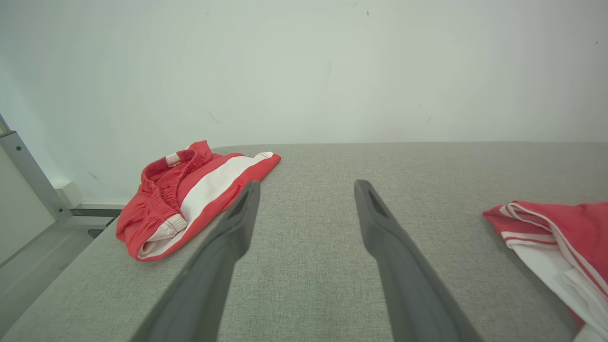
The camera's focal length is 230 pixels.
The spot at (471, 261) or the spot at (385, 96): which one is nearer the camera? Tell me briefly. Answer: Should be the spot at (471, 261).
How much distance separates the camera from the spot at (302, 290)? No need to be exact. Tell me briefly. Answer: Around 201 mm.
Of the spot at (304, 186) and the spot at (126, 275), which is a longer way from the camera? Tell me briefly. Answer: The spot at (304, 186), by depth.
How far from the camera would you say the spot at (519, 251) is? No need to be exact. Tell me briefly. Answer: Around 204 mm.
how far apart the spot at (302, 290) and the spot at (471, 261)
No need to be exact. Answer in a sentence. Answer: It's about 162 mm.
